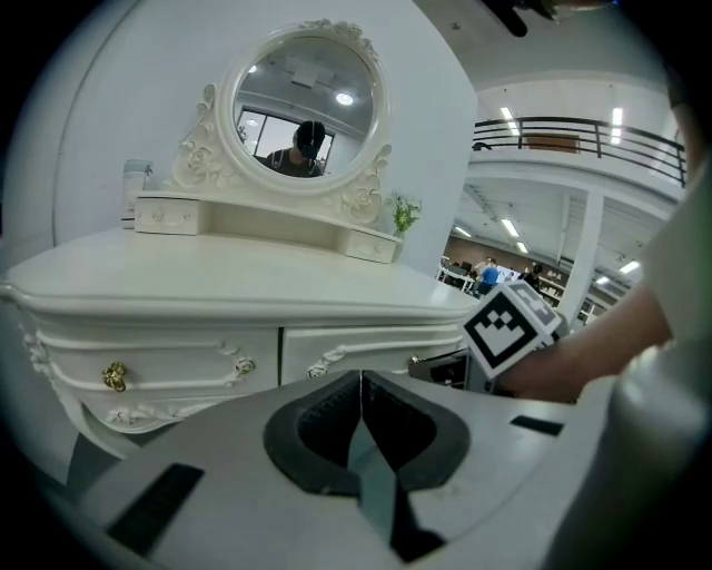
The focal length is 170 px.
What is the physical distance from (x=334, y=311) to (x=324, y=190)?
0.444 metres

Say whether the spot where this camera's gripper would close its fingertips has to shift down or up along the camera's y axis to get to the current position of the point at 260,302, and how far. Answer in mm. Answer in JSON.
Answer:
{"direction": "up", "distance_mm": 38}

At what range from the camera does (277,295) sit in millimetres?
156

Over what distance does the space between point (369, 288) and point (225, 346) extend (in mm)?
200

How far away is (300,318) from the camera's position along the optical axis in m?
0.158

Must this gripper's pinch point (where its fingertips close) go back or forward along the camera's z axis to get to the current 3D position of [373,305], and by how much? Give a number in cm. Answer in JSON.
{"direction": "forward", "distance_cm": 8.8}

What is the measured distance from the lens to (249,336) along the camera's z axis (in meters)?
0.155

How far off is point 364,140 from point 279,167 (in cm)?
30.4

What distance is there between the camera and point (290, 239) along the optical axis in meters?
0.468

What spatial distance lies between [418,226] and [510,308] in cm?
71.2

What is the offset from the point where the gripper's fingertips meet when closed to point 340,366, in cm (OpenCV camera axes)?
(-3.0, 5.9, 10.7)

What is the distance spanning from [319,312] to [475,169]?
139.64 inches

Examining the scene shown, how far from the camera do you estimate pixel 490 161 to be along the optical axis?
76.50 inches

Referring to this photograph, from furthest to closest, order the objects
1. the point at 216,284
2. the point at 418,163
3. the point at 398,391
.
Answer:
the point at 418,163
the point at 216,284
the point at 398,391

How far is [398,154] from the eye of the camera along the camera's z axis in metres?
0.551

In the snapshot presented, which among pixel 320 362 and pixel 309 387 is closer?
pixel 309 387

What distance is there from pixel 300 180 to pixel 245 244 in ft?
0.846

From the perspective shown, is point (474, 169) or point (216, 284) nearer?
point (216, 284)

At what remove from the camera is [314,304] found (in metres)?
0.165

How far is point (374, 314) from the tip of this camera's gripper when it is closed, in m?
0.089

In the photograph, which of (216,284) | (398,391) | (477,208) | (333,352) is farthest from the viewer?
(477,208)

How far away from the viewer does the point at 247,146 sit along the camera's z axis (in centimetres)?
33.8

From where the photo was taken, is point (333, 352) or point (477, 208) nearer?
point (333, 352)

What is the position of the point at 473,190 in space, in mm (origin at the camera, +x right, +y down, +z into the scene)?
(2542, -2061, 2940)

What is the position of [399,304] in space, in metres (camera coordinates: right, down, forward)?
(0.058, 0.026, 0.220)

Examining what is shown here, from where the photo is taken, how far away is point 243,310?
0.128 meters

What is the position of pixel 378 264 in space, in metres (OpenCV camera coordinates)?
(0.067, -0.063, 0.506)
